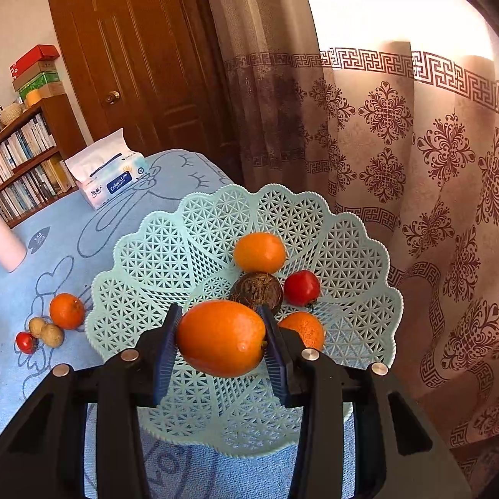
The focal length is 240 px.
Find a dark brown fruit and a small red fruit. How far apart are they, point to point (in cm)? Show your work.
Dark brown fruit: pixel (253, 290), depth ≈ 16.9 cm
Small red fruit: pixel (302, 286), depth ≈ 16.8 cm
Gap across the image ≈ 3.7 cm
Depth gap = 16.9 - 16.8 = 0.1 cm
Straight-line distance = √(gap across the image² + depth gap²) = √(3.7² + 0.1²) = 3.7 cm
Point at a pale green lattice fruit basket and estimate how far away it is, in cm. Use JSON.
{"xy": [178, 258], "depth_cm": 21.9}
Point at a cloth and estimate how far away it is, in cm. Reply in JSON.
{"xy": [70, 240], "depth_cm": 32.4}
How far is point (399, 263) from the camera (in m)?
0.362
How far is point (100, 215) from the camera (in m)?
0.349
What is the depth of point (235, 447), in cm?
8.0
